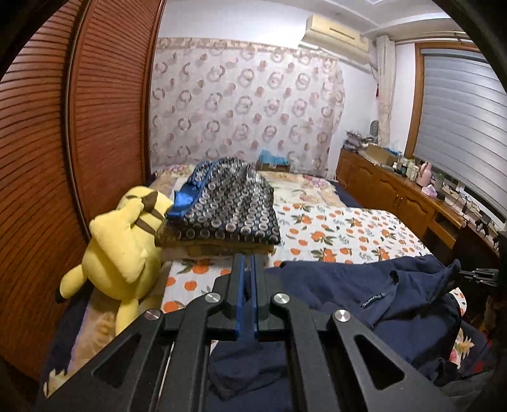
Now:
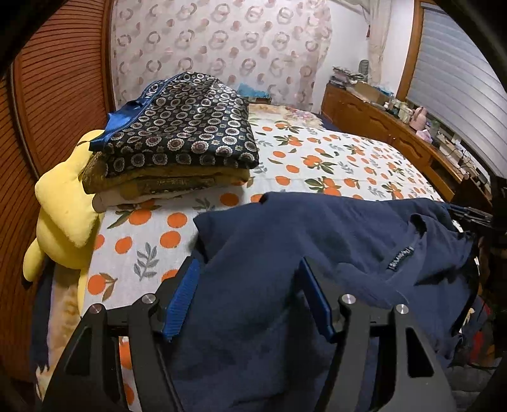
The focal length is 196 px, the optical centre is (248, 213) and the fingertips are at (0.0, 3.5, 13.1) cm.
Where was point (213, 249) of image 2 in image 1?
[252, 292]
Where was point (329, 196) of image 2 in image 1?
[325, 263]
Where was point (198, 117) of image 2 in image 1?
[241, 205]
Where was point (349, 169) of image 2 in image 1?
[345, 240]
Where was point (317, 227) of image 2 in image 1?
[314, 281]
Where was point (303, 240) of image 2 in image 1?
[304, 288]
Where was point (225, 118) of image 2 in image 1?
[259, 208]
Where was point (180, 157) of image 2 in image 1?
[233, 236]
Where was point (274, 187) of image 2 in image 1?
[289, 256]
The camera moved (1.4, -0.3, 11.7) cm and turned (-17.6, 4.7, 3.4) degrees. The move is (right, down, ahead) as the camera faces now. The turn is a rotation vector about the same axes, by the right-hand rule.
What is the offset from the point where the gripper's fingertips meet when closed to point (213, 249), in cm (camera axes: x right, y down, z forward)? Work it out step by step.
In image 1: (252, 292)
Lens distortion: small
Without the rotation = (252, 292) rotated by (17.6, -4.7, -3.4) degrees = (239, 228)
Parallax in x = 239 - 213 = 26 px
Pixels from centre = 239 - 248 = -9 px
Depth = (focal length * move right - pixels from centre * move ahead) / parallax = (196 * 1.4 - (-9) * 11.7) / 26 = (274.4 - (-105.3)) / 26 = 379.7 / 26 = 14.6 cm
Right of the camera = (x - centre x) * depth / focal length = (213 - 248) * 14.6 / 196 = -2.6 cm
Down from the camera = (y - centre y) * depth / focal length = (249 - 213) * 14.6 / 196 = 2.7 cm
From the fingertips = (right, down, depth) - fingertips = (-2.6, 2.7, 14.6) - (0.0, 3.5, 13.1) = (-2.6, -0.8, 1.5) cm
Would the fingertips close on that exact spot? no
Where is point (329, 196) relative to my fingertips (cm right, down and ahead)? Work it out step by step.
In image 1: (325, 263)
Lens distortion: too large to triangulate
Depth by eye: about 19.1 cm
Right of the camera: about 8.4 cm
Down from the camera: about -1.8 cm
From the fingertips = (right, down, depth) - fingertips = (8.4, -1.8, 19.1) - (0.0, 3.5, 13.1) = (8.4, -5.3, 6.0) cm
Would the fingertips close on that exact spot? no
